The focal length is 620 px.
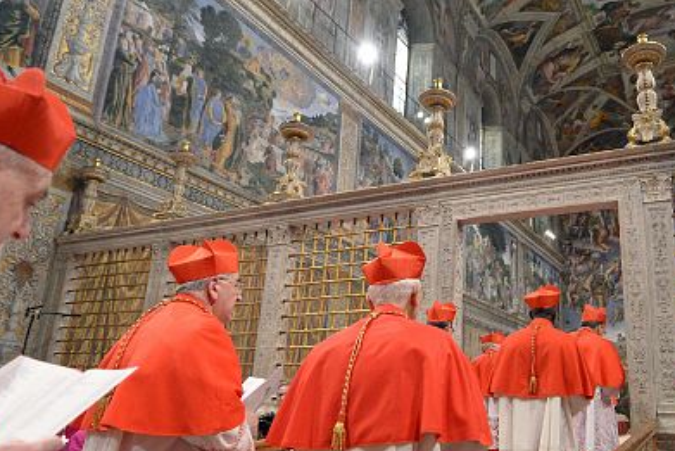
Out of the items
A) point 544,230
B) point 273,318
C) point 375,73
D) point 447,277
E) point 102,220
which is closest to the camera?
point 447,277

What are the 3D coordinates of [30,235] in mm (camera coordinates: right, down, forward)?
(-3859, 147, 8985)

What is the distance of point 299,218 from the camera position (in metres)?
7.05

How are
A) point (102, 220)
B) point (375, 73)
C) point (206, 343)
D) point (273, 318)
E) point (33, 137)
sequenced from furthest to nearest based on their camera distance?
point (375, 73), point (102, 220), point (273, 318), point (206, 343), point (33, 137)

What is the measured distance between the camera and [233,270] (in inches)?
122

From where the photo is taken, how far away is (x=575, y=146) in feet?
91.4

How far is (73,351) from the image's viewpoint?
28.9ft

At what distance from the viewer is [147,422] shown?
2.48 m

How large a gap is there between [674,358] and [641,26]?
73.2 ft

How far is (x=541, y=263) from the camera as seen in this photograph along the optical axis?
23.3 metres

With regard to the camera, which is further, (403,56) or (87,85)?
(403,56)

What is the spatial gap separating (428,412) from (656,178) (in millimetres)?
3393

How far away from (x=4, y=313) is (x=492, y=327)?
41.6ft

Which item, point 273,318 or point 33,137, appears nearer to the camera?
point 33,137

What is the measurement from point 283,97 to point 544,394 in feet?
30.4

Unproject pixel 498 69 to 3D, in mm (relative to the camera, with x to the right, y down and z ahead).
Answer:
(6139, -5847, 22799)

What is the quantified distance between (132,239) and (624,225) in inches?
242

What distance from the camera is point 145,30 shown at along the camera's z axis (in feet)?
35.4

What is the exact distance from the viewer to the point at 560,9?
21710 millimetres

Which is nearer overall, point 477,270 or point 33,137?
point 33,137

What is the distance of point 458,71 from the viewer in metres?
19.7

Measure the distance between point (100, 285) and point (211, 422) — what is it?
6.82 metres

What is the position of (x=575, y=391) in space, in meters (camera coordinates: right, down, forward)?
(1.91, 1.33, 4.68)
